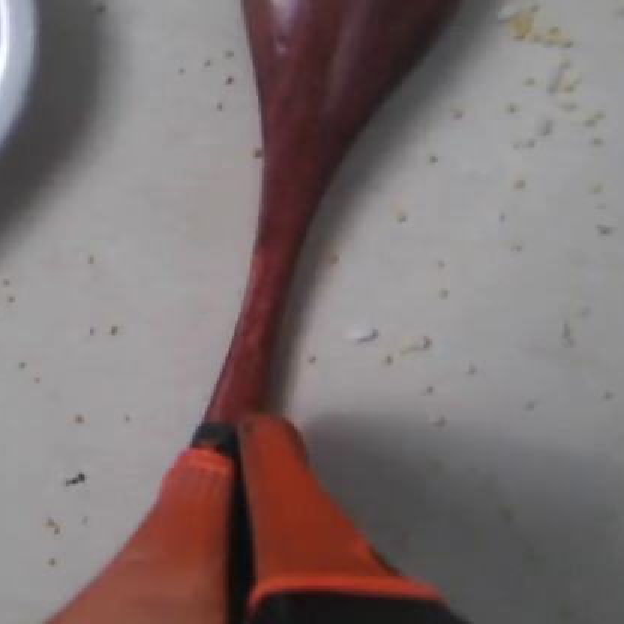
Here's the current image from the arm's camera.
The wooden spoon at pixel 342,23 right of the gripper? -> yes
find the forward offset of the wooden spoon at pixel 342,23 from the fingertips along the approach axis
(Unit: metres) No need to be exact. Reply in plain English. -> The approach depth from the fingertips to the wooden spoon at pixel 342,23 is about 0.02 metres.
